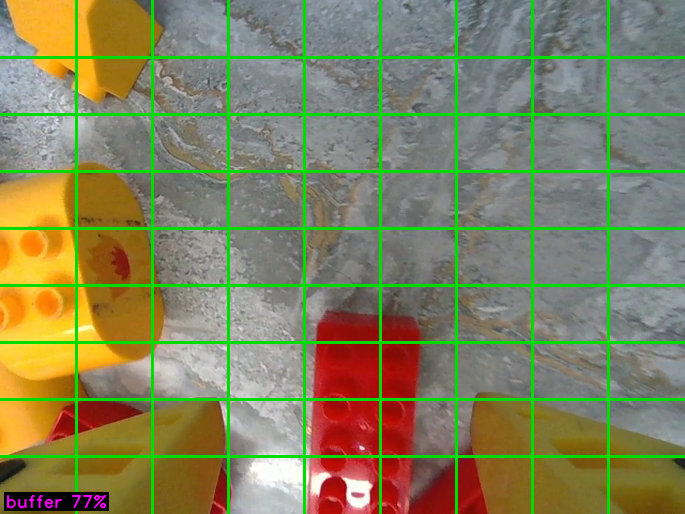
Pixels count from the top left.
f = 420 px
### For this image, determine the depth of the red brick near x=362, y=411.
12.6 centimeters

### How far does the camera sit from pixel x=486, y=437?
8.6 centimeters

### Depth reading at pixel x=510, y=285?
14.0 centimeters

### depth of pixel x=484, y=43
13.7 centimeters

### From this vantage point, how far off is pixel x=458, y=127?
13.9 centimeters

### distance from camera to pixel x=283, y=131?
14.4 centimeters

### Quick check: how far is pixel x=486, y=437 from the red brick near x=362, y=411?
4.8 centimeters

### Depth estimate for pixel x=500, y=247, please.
14.0 centimeters

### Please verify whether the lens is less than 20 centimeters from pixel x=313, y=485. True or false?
True

